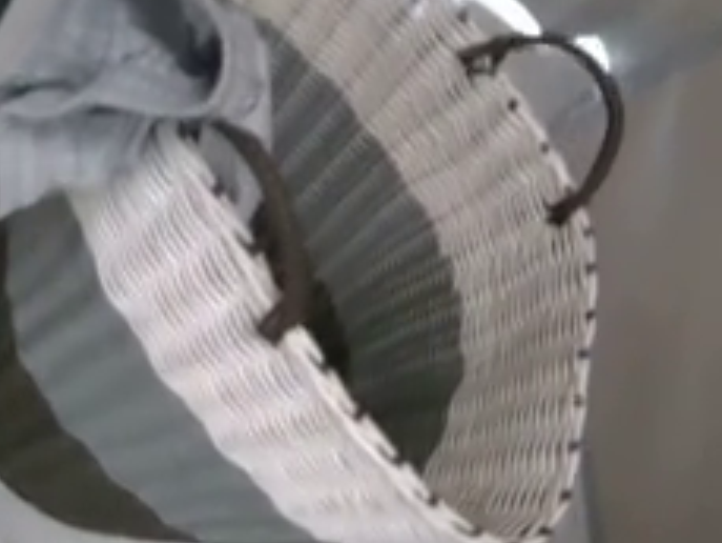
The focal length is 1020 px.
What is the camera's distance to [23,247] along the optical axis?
2.413ft

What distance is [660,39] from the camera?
1600 mm

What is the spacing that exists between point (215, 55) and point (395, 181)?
0.396 metres

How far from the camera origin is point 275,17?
2.818 ft

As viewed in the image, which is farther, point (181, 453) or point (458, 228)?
point (458, 228)

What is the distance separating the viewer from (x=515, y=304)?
2.657ft

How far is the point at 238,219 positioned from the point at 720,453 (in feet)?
2.801

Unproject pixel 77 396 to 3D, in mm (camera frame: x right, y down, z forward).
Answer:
(-211, 92, 737)

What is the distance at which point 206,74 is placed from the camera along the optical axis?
1.670ft

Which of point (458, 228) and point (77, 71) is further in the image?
point (458, 228)

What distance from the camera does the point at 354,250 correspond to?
0.948 m

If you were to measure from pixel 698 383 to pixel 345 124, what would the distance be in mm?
625

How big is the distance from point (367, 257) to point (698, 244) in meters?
0.581

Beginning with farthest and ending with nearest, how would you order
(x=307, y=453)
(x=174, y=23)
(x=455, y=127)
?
(x=455, y=127), (x=307, y=453), (x=174, y=23)

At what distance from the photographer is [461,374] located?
83.2 cm

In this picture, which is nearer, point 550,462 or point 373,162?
point 550,462

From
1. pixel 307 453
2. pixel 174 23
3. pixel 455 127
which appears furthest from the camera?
pixel 455 127

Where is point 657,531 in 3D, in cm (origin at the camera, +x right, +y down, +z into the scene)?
(35.7, 31.7, 124.7)

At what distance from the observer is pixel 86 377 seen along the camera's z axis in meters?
0.717

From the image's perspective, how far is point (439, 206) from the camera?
858 mm

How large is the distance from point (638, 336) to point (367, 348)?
53.7 cm

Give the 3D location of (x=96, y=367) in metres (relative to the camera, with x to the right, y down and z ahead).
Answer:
(-0.188, 0.068, 0.706)

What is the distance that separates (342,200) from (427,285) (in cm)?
11.8
